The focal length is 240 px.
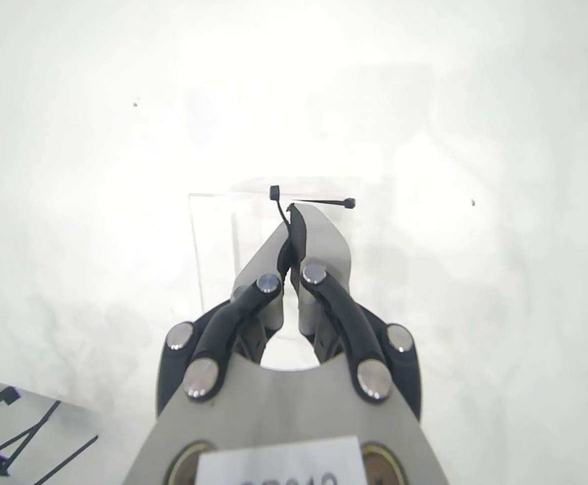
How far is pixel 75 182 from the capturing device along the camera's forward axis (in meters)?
0.199

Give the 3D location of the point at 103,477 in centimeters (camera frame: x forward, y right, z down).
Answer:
(203.1, -160.3, 197.1)

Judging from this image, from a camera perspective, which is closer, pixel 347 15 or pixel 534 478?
pixel 347 15

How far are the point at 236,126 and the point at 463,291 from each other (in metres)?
0.191

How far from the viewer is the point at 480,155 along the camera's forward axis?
12.6 cm

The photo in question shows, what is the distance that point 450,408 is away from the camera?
0.188 meters

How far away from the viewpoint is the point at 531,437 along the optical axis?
0.595ft

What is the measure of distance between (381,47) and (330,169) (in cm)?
7.2

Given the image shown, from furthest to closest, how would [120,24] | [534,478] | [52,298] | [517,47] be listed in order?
[52,298] → [534,478] → [120,24] → [517,47]

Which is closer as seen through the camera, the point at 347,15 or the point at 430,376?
the point at 347,15

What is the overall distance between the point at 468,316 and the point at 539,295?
0.041 m

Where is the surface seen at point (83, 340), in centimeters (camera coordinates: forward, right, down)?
(27.3, -24.7, 11.4)

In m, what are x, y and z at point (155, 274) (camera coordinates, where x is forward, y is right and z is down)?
(0.214, -0.129, 0.029)

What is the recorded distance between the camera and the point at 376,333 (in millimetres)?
76

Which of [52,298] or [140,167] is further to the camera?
[52,298]

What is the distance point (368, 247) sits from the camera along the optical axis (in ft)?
0.523

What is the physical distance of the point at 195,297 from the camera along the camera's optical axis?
211 millimetres

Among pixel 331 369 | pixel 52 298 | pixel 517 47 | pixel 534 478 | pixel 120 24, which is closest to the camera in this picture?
pixel 331 369

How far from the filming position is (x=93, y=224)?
0.211m

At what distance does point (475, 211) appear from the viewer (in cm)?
13.7

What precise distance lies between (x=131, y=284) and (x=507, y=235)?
1.008ft

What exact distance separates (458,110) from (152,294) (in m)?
0.280
